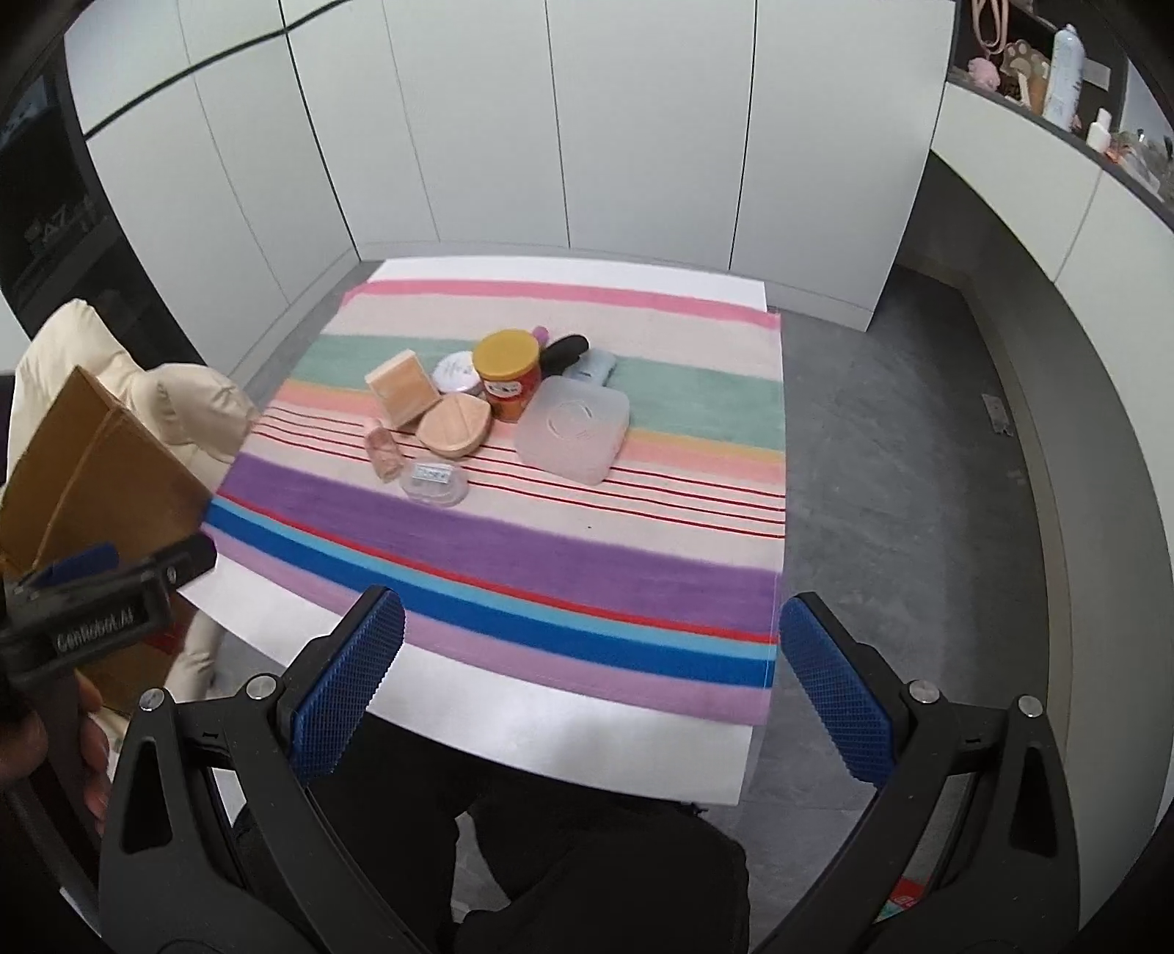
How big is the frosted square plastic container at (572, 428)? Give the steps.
True span ≈ 8.6 cm
Opposite edges: (524, 411), (621, 444)
Span in pixels = √((621 - 524)² + (444 - 411)²) = 102 px
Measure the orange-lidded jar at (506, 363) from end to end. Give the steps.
True span ≈ 8.0 cm
Opposite edges: (505, 330), (508, 421)
Span in pixels = √((508 - 505)² + (421 - 330)²) = 91 px
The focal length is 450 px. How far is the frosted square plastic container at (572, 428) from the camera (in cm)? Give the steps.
Distance = focal length × true span / span in pixels = 450 × 8.6 / 102 = 37.9 cm
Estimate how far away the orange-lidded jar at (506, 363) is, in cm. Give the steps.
Distance = focal length × true span / span in pixels = 450 × 8.0 / 91 = 39.6 cm
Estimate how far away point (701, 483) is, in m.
0.354
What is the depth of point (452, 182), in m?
1.140
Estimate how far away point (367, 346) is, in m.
0.480
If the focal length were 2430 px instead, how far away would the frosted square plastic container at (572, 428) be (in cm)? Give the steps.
Distance = focal length × true span / span in pixels = 2430 × 8.6 / 102 = 204.9 cm
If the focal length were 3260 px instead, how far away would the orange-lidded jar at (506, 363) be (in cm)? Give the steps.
Distance = focal length × true span / span in pixels = 3260 × 8.0 / 91 = 286.6 cm
